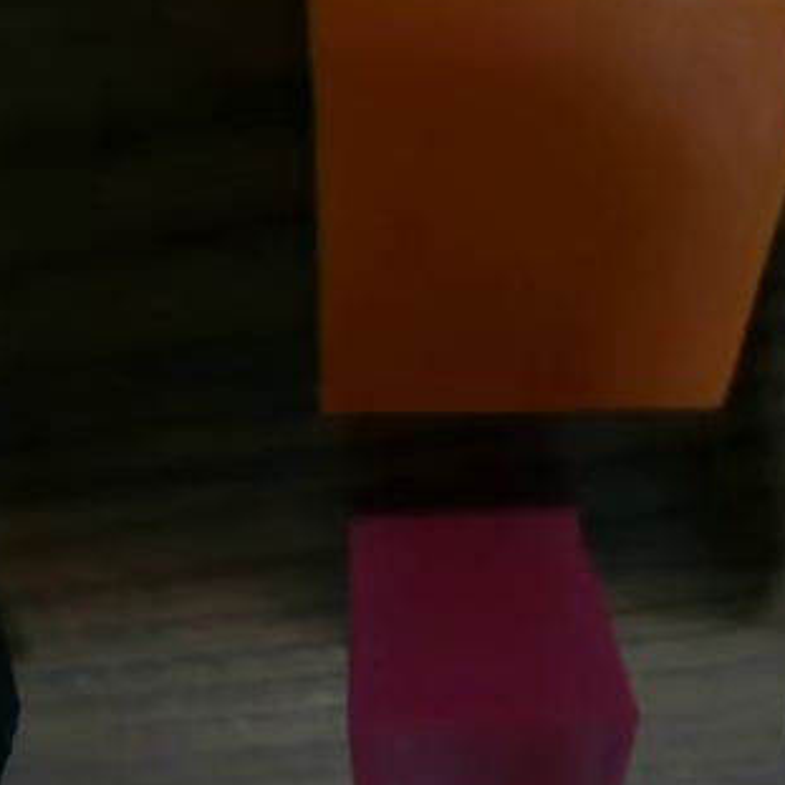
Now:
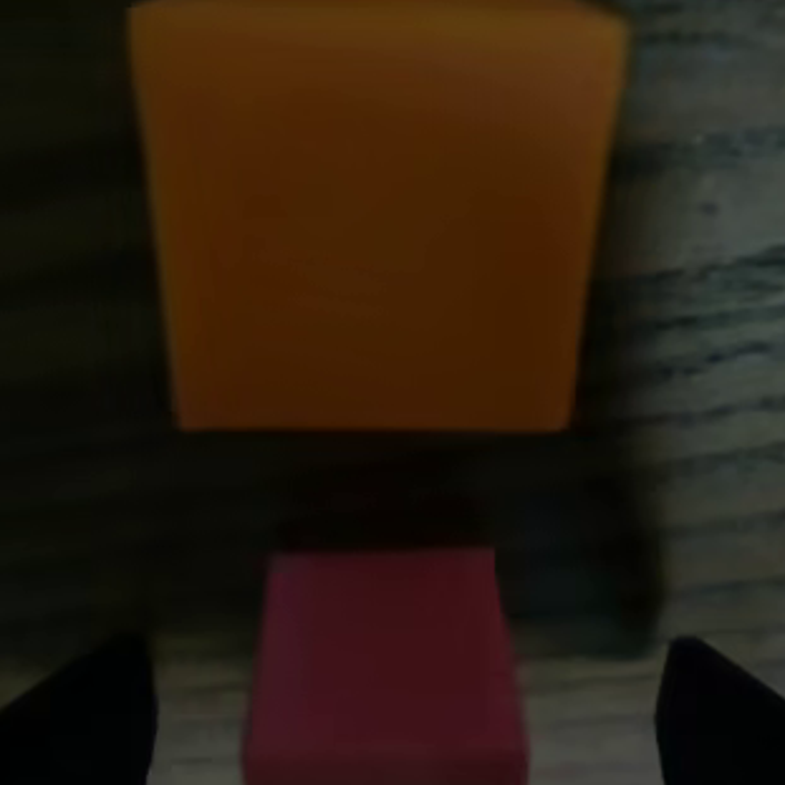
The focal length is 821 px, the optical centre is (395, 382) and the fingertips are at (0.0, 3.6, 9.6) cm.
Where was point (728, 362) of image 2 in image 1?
out of view
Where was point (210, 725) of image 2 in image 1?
[279, 683]
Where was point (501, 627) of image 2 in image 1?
[598, 588]
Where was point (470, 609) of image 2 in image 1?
[564, 572]
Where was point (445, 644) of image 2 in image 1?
[545, 612]
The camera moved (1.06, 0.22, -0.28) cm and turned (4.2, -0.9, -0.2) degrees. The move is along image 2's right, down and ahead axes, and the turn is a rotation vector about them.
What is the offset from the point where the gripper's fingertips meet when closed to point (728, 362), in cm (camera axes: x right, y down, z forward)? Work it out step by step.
Same point in image 1: out of view, so can't triangulate
Depth ~ 8.2 cm
Right of the camera = (x - centre x) * depth / focal length = (728 - 395) * 8.2 / 821 = 3.3 cm
Down from the camera = (y - centre y) * depth / focal length = (362 - 382) * 8.2 / 821 = -0.2 cm
From the fingertips = (right, down, depth) - fingertips = (3.3, -0.2, 8.2) - (0.0, 3.6, 9.6) = (3.3, -3.8, -1.4) cm
Between the fingers? no
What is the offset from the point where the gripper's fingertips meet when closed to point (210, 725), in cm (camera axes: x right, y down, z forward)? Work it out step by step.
Same point in image 1: (279, 683)
Lens distortion: small
Without the rotation = (279, 683) rotated by (-4.2, 0.9, 0.2) degrees = (288, 752)
Disparity in x = 288 - 210 = 78 px
Pixels from centre = 288 - 395 = -107 px
Depth = (focal length * move right - pixels from centre * move ahead) / disparity = (821 * 1.06 - (-107) * (-0.28)) / 78 = (870.26 - 29.96) / 78 = 840.3 / 78 = 10.8 cm
Right of the camera = (x - centre x) * depth / focal length = (210 - 395) * 10.8 / 821 = -2.4 cm
Down from the camera = (y - centre y) * depth / focal length = (725 - 382) * 10.8 / 821 = 4.5 cm
From the fingertips = (right, down, depth) - fingertips = (-2.4, 4.5, 10.8) - (0.0, 3.6, 9.6) = (-2.4, 0.9, 1.2) cm
Between the fingers? maybe
